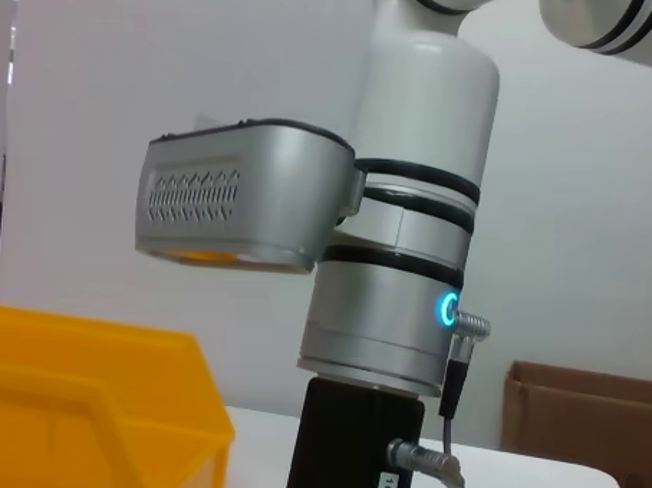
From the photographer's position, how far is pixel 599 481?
0.75 metres

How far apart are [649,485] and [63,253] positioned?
6.904ft

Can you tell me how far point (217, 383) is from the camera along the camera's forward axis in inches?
34.28

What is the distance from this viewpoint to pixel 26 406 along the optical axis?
43.6cm

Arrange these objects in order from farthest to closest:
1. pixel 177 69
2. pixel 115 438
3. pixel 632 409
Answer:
pixel 632 409
pixel 177 69
pixel 115 438

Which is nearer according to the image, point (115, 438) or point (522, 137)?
point (115, 438)

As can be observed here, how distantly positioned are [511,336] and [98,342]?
2.41 meters

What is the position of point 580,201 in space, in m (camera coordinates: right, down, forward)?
(0.795, -0.132, 2.765)

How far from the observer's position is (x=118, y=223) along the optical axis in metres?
0.86

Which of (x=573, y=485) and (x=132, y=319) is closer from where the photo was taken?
(x=573, y=485)

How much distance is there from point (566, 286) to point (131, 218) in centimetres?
217.8

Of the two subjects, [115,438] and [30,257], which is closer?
[115,438]

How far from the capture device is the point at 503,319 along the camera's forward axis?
9.328 ft

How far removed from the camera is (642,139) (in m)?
2.73

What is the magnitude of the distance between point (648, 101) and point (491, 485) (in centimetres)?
226.3

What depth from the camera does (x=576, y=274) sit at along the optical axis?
2802 millimetres

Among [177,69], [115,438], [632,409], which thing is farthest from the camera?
[632,409]

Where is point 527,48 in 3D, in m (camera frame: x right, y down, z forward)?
(0.615, -0.598, 2.712)

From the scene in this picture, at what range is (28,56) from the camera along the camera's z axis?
852 millimetres

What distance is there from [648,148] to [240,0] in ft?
7.14

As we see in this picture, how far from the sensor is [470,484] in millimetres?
703

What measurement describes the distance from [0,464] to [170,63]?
49.0 cm

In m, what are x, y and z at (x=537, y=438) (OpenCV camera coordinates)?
(0.640, 0.590, 2.659)
